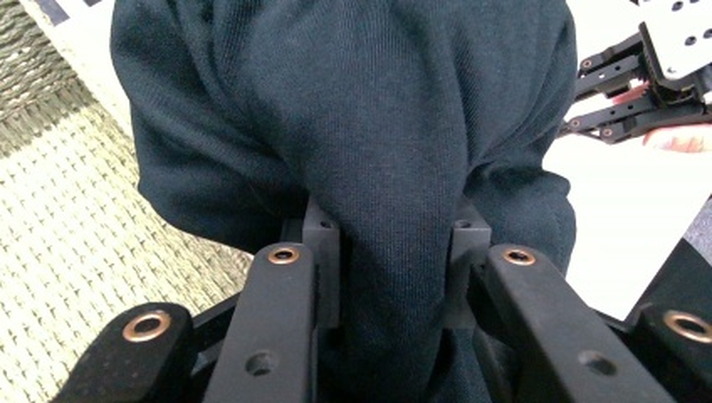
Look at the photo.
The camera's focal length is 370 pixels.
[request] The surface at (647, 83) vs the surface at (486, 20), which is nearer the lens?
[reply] the surface at (486, 20)
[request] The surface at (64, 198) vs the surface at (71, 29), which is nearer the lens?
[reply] the surface at (64, 198)
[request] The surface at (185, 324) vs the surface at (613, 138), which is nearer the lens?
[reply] the surface at (185, 324)
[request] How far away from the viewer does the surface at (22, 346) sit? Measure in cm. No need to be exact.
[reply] approximately 28 cm
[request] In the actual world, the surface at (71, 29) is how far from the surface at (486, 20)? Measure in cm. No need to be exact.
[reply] approximately 46 cm
